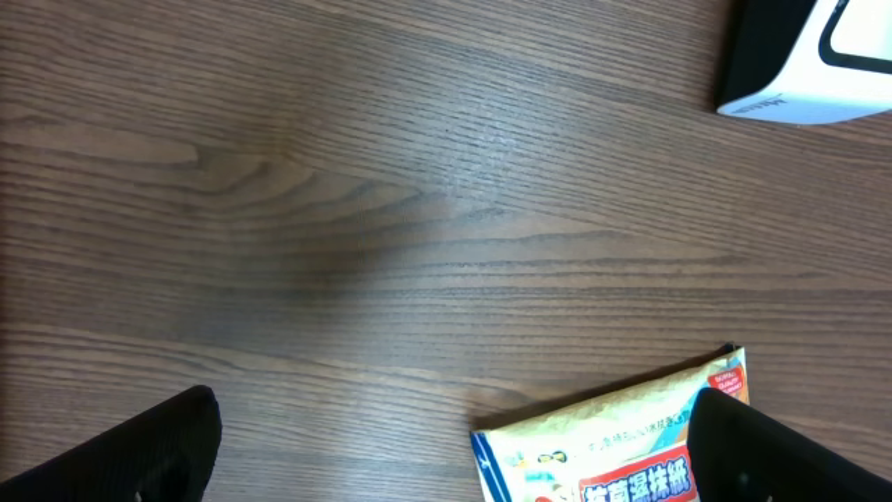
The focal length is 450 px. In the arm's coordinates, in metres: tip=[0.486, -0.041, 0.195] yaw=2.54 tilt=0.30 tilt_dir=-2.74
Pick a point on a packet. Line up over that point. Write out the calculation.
Packet: at (600, 452)
Going straight down, the gripper lands at: (394, 241)
Gap right in the image ≈ 0.138 m
Gap up in the image ≈ -0.146 m
Image right, in the arm's axes = (cos(yaw), sin(yaw)) = (cos(2.54), sin(2.54)) = (-0.824, 0.566)
Image up, in the arm's axes = (-sin(yaw), cos(yaw)) = (-0.566, -0.824)
Move = gap right × image right + gap up × image up = 0.138 × (-0.824, 0.566) + (-0.146) × (-0.566, -0.824) = (-0.031, 0.198) m
Goal = tip + move = (0.486, -0.041) + (-0.031, 0.198) = (0.455, 0.157) m
Distance to move = √((-0.031)² + 0.198²) = 0.200 m
Already lined up (within 0.02 m)? 0.200 ≥ 0.02, so no
